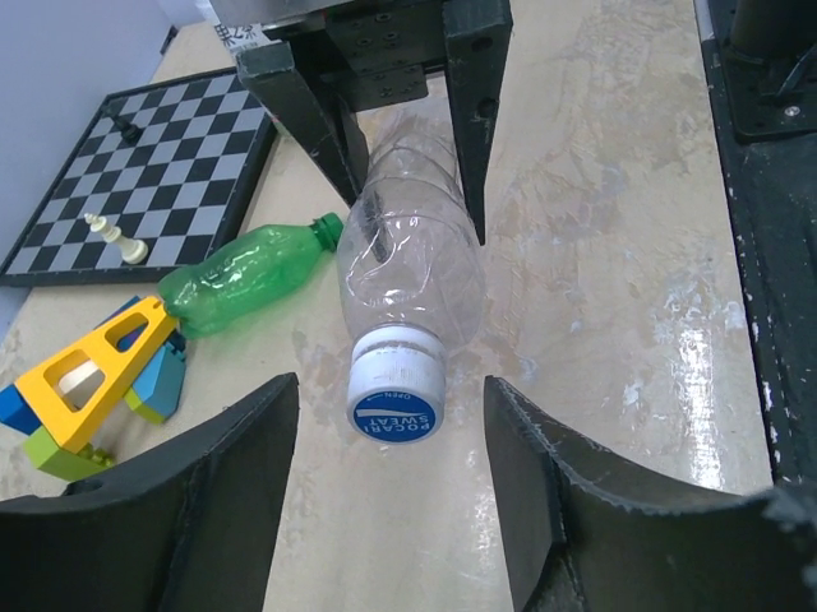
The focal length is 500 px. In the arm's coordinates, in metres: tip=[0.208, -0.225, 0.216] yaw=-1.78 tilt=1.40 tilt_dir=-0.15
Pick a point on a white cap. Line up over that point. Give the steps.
White cap: at (396, 400)
Spot straight below the gripper: (389, 392)
Error right in the picture ≈ 0.004 m
Error up in the picture ≈ -0.004 m
Picture right, in the arm's axes = (cos(yaw), sin(yaw)) = (cos(-1.78), sin(-1.78)) = (-0.208, -0.978)
Picture up, in the arm's axes = (-sin(yaw), cos(yaw)) = (0.978, -0.208)
Move = error right · picture right + error up · picture up = 0.004 · (-0.208, -0.978) + (-0.004) · (0.978, -0.208) = (-0.005, -0.003) m
Goal = tip + move = (0.208, -0.225) + (-0.005, -0.003) = (0.203, -0.228) m
Length of the move = √((-0.005)² + (-0.003)²) = 0.006 m
Lined up already (within 0.02 m)? 0.006 < 0.02, so yes
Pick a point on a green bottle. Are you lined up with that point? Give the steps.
Green bottle: at (264, 264)
Spot straight below the gripper: (389, 392)
Error right in the picture ≈ -0.172 m
Error up in the picture ≈ 0.192 m
Picture right, in the arm's axes = (cos(yaw), sin(yaw)) = (cos(-1.78), sin(-1.78)) = (-0.208, -0.978)
Picture up, in the arm's axes = (-sin(yaw), cos(yaw)) = (0.978, -0.208)
Move = error right · picture right + error up · picture up = -0.172 · (-0.208, -0.978) + 0.192 · (0.978, -0.208) = (0.224, 0.128) m
Goal = tip + move = (0.208, -0.225) + (0.224, 0.128) = (0.432, -0.097) m
Length of the move = √(0.224² + 0.128²) = 0.258 m
Lined up (within 0.02 m)? 0.258 ≥ 0.02, so no
